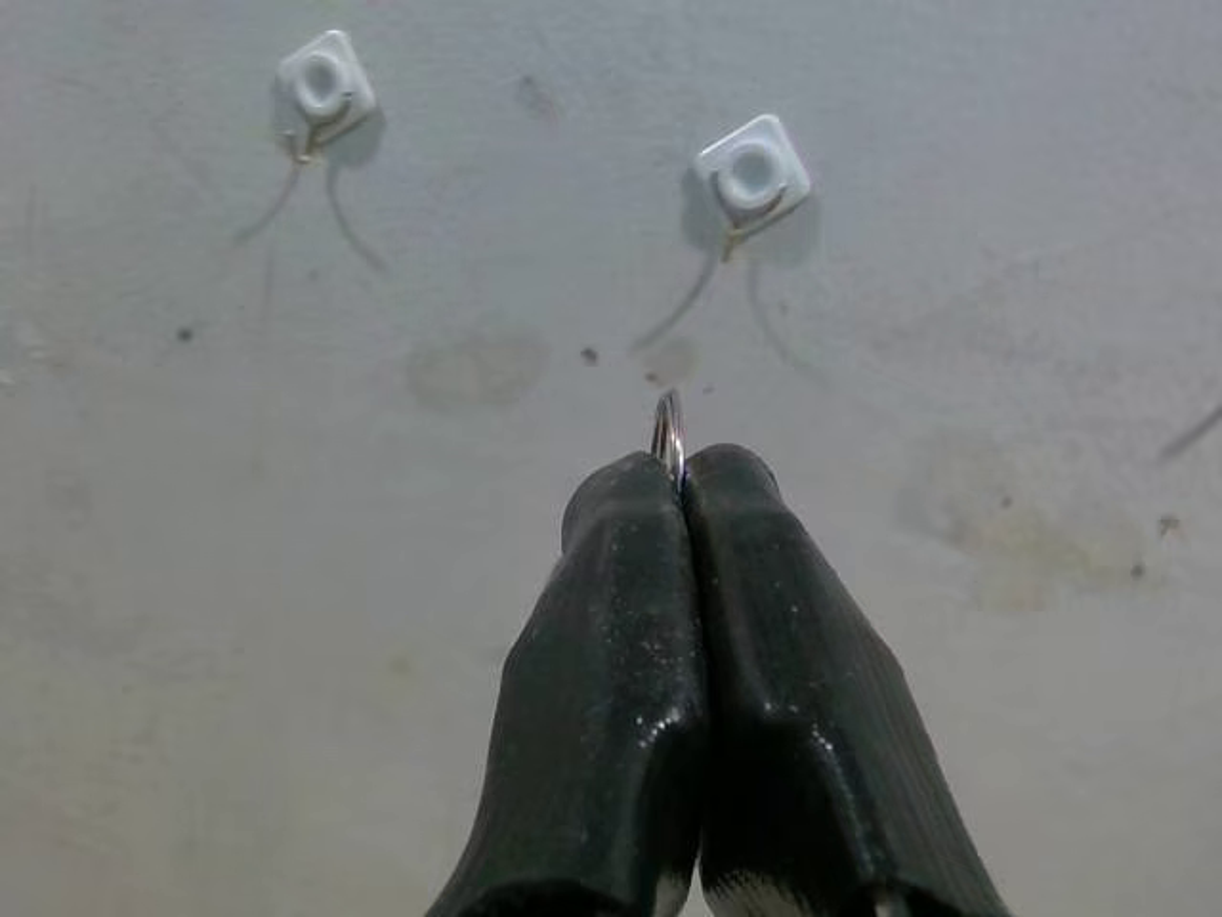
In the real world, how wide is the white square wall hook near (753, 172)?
About 42 millimetres.
